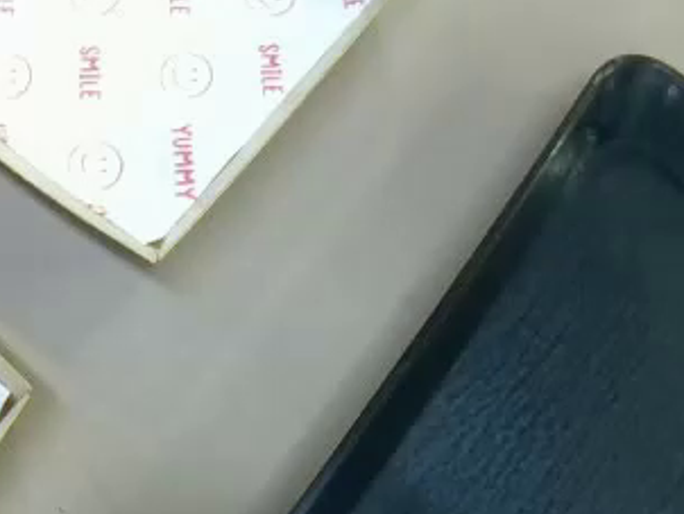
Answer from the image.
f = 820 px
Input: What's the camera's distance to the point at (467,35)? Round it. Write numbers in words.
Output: twenty-nine centimetres
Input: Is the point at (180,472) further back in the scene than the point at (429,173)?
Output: no
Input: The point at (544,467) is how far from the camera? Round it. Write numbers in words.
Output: twenty-five centimetres
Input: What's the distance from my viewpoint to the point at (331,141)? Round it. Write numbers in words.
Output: twenty-seven centimetres
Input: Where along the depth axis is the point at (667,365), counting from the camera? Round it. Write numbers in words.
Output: twenty-seven centimetres
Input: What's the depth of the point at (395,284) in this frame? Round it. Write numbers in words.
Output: twenty-six centimetres
